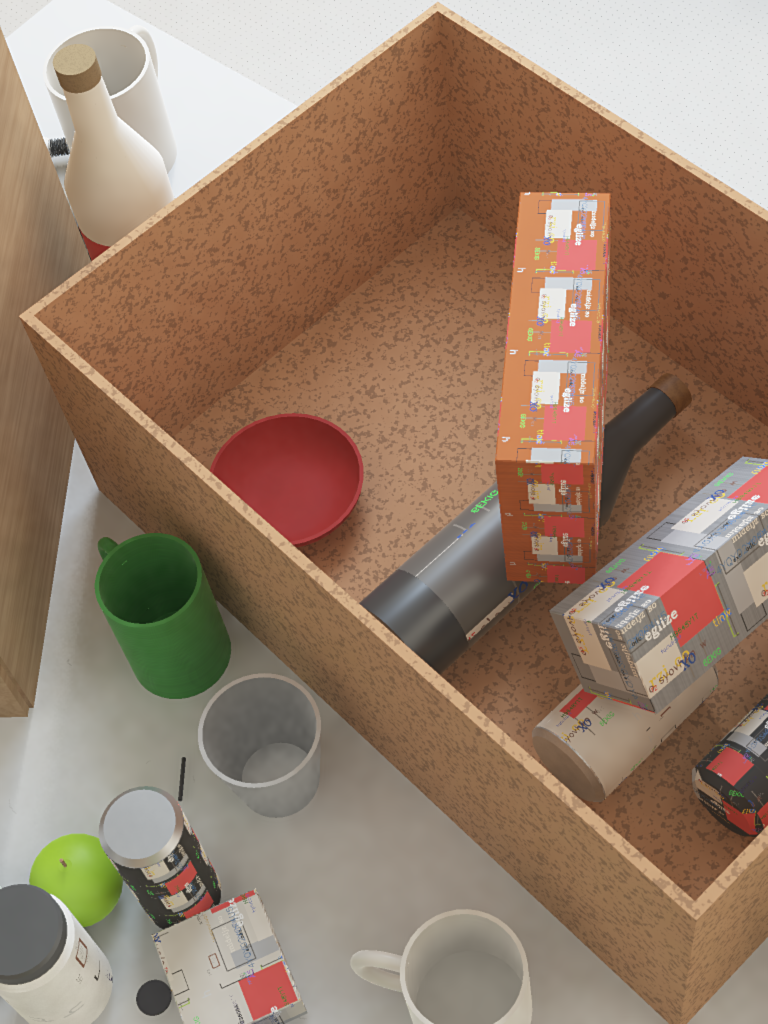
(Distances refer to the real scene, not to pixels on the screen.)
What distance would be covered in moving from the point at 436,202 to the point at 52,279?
1.078ft

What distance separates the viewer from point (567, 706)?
1.129m

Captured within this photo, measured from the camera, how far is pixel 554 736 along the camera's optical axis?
111.3 cm

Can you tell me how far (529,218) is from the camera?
112.7cm

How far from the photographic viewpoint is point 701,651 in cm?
107.3

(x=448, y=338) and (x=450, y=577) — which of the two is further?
(x=448, y=338)

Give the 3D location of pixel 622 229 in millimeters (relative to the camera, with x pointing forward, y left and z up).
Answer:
(1270, -179, 212)

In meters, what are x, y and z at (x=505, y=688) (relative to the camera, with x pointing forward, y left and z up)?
(1.205, -0.086, -0.126)

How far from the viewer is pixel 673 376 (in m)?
1.268

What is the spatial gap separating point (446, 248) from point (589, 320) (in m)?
0.369

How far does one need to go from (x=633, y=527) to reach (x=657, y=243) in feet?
0.690

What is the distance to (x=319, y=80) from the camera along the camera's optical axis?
2.706m

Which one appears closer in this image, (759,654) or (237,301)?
(759,654)

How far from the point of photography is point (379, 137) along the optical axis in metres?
1.308

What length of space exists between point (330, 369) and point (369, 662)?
387 mm

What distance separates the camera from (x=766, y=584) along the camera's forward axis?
3.603 feet

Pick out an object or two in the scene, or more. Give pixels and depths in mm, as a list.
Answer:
- mug (152, 595): 1238 mm
- coin (153, 997): 1115 mm

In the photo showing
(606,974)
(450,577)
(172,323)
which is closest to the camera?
(606,974)
